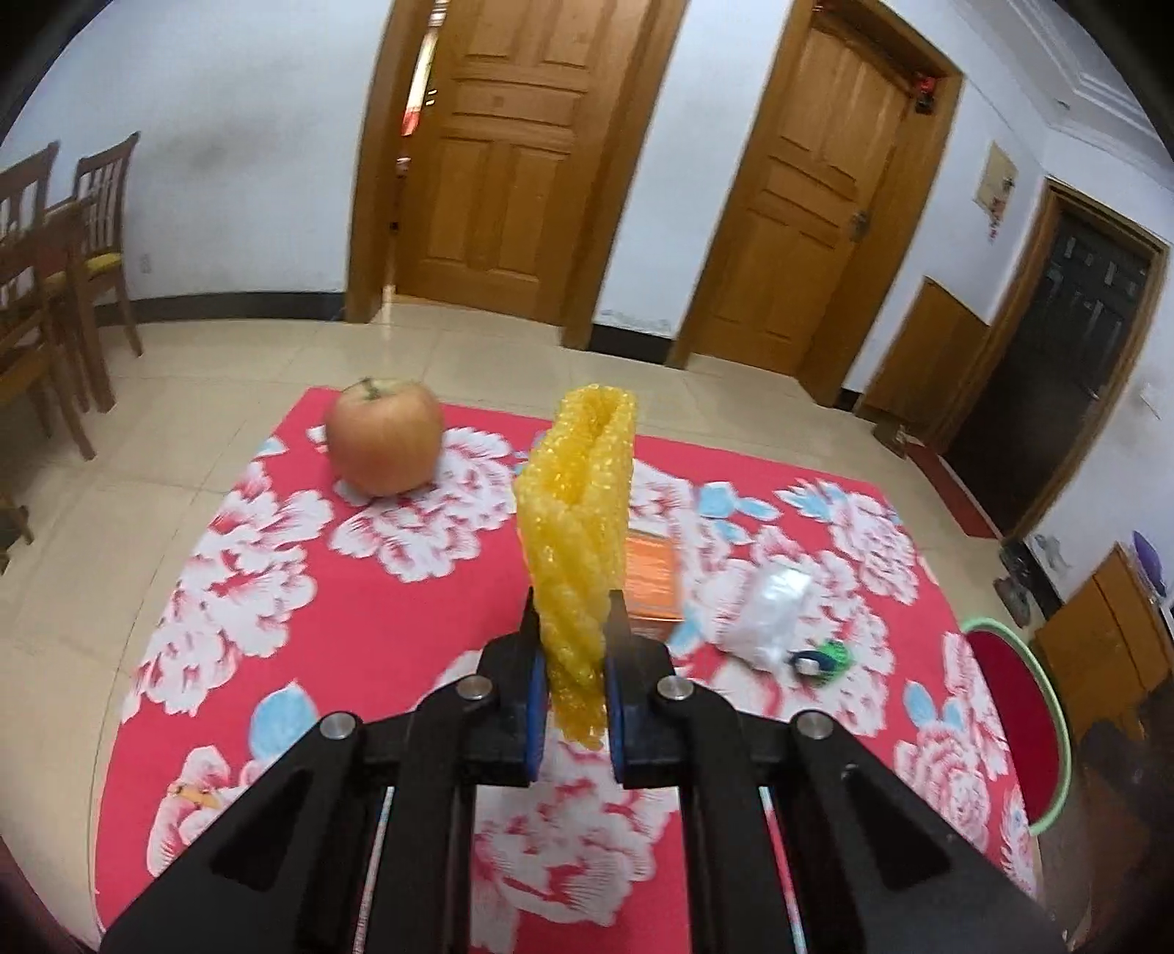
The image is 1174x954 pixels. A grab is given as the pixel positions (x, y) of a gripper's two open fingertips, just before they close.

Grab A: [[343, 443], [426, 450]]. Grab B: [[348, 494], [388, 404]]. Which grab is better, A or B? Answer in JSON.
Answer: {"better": "B", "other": "too_narrow"}

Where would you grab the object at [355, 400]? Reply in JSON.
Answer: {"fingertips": [[316, 445], [454, 443]]}

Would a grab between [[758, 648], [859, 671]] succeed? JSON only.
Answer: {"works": false, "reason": "blocked"}

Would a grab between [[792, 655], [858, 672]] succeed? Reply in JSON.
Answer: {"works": false, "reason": "finger_hits_object"}

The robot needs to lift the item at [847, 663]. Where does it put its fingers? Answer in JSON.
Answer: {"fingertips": [[797, 636], [836, 703]]}

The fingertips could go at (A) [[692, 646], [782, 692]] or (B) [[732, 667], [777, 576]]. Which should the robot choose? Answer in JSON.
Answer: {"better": "B", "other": "slips"}

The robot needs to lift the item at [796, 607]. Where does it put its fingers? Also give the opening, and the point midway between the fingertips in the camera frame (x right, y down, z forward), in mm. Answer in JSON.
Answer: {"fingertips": [[721, 593], [799, 644]], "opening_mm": 57, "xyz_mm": [102, 76, 235]}

